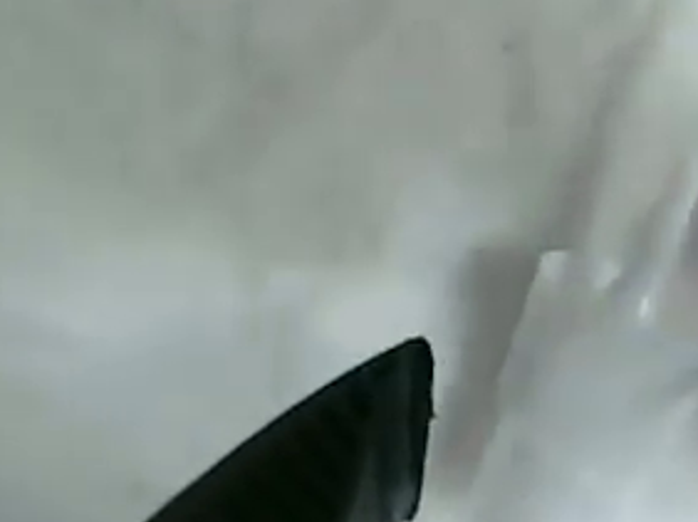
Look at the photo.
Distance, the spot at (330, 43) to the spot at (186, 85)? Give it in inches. 0.7 inches.
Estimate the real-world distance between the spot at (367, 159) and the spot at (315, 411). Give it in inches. 1.4 inches.
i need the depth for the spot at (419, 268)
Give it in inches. 5.7 inches.
